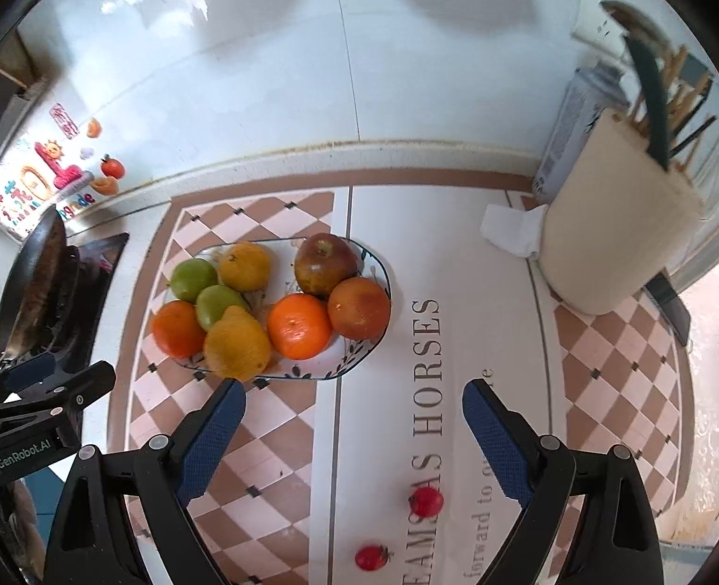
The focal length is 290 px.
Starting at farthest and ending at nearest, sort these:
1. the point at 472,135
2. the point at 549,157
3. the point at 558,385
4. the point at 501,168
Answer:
the point at 501,168 → the point at 472,135 → the point at 549,157 → the point at 558,385

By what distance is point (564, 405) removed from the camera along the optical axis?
24.4 cm

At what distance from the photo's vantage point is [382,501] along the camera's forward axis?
0.227 m

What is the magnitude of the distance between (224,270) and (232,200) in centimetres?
18.8

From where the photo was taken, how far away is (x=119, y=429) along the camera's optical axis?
0.876ft

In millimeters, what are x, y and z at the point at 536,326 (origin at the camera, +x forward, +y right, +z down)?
(287, 204, 38)

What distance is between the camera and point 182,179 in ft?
1.322

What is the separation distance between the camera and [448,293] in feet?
1.033

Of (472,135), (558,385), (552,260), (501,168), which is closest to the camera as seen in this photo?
(558,385)

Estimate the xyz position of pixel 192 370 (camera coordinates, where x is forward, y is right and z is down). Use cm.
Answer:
(29.9, -20.2, 9.3)

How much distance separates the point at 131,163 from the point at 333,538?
63.0cm

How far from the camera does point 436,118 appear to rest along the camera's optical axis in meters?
0.331

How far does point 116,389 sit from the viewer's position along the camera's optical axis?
0.293 metres

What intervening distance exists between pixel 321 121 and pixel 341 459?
16.14 inches

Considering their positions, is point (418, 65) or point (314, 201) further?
point (314, 201)

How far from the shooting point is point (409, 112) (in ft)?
1.069

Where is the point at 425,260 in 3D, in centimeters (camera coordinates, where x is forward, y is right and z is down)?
(33.6, 7.8, -3.8)

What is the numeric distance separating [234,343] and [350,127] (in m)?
0.313

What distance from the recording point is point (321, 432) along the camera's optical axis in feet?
0.861

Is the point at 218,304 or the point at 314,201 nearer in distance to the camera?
the point at 218,304

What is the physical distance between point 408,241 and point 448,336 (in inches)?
4.94

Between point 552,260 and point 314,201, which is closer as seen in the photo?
point 552,260

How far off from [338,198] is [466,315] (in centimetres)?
23.2
